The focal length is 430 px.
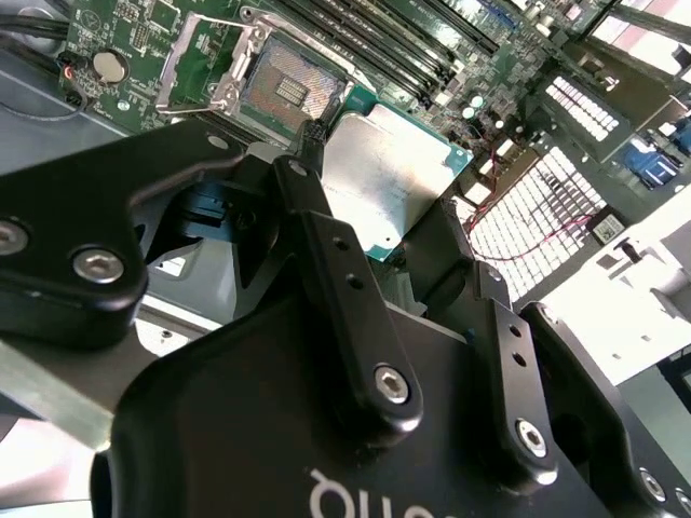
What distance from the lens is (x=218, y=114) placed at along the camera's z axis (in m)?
0.31

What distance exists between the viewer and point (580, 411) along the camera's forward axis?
10.4 cm

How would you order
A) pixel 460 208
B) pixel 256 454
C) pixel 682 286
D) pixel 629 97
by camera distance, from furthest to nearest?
pixel 682 286 → pixel 460 208 → pixel 629 97 → pixel 256 454

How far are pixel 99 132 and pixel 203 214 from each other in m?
0.26

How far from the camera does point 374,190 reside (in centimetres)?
15.2

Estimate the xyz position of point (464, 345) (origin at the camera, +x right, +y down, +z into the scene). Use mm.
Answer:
(28, 21, 99)

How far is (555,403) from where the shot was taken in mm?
111

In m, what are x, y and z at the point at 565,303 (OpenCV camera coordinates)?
(0.114, 0.024, 0.219)

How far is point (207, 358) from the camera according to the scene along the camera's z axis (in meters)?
0.06

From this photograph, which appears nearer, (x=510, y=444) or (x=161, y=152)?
(x=510, y=444)

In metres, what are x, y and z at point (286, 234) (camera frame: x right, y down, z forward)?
(-0.013, -0.005, 0.097)

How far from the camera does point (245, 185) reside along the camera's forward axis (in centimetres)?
10.9

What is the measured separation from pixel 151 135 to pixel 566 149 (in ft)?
0.86

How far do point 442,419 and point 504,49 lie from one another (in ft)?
0.92

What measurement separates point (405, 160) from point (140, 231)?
0.09 metres

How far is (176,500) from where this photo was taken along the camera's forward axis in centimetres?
4.8

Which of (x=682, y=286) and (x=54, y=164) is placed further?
(x=682, y=286)

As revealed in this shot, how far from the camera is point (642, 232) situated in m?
0.19

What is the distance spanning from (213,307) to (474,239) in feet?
0.63

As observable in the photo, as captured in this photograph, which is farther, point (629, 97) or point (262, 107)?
point (262, 107)

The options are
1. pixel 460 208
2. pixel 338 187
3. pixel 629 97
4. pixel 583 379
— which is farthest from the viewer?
pixel 460 208

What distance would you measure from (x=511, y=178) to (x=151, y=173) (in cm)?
27.9

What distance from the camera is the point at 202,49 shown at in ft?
0.94
